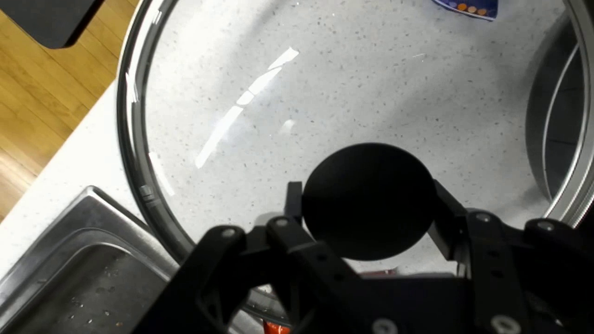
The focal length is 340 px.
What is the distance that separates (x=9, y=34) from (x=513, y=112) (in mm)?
1524

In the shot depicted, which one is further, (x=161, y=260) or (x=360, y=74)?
(x=161, y=260)

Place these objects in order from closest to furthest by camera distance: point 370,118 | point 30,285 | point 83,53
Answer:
point 370,118, point 30,285, point 83,53

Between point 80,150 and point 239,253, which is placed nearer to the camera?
point 239,253

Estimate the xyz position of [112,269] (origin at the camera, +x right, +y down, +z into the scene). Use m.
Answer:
(-0.310, 0.177, 0.561)

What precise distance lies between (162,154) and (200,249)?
24.7 cm

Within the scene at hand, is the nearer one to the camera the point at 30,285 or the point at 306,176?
the point at 306,176

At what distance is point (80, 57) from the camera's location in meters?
1.179

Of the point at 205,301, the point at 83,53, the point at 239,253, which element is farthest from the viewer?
the point at 83,53

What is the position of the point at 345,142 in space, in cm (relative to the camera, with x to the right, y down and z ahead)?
(4.1, -1.9, 30.8)

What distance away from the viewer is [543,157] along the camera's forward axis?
241 millimetres

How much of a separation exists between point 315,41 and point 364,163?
16.7cm

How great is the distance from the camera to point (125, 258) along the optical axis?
1.802 feet

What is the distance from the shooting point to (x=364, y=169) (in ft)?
0.474

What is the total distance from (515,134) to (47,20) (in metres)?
0.447

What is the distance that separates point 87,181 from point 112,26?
1004 millimetres

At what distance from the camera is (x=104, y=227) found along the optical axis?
0.367m

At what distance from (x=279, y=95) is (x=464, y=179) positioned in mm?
186

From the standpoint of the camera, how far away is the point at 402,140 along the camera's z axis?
11.92 inches

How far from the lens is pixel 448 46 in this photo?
270mm

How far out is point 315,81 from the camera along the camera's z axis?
0.290 meters

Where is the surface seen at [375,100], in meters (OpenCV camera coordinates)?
(0.064, -0.053, 0.291)

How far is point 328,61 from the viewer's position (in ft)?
0.927
